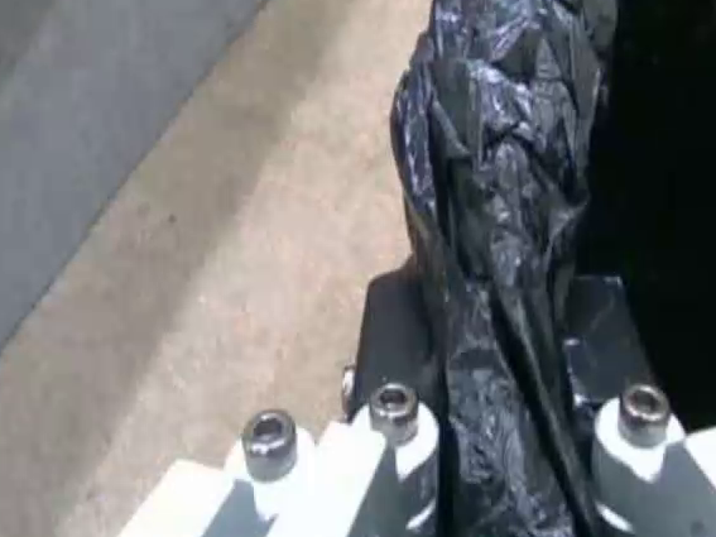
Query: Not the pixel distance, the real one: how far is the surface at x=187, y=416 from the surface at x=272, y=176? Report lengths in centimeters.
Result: ~14.1 cm.
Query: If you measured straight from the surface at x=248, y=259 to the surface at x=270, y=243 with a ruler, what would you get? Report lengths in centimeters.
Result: ~1.7 cm.
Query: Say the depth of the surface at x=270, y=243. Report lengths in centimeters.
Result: ~43.3 cm.
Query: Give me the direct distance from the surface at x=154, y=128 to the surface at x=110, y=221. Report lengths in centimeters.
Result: ~6.1 cm.
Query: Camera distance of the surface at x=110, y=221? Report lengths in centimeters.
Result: ~46.2 cm.
